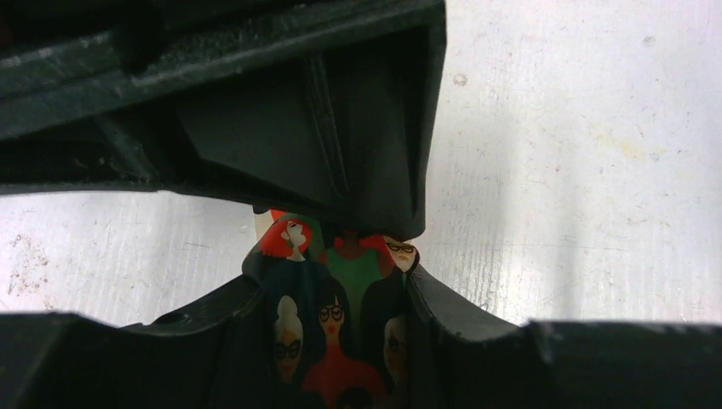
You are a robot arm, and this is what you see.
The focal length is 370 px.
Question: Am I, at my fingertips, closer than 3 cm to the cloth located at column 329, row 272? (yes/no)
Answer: no

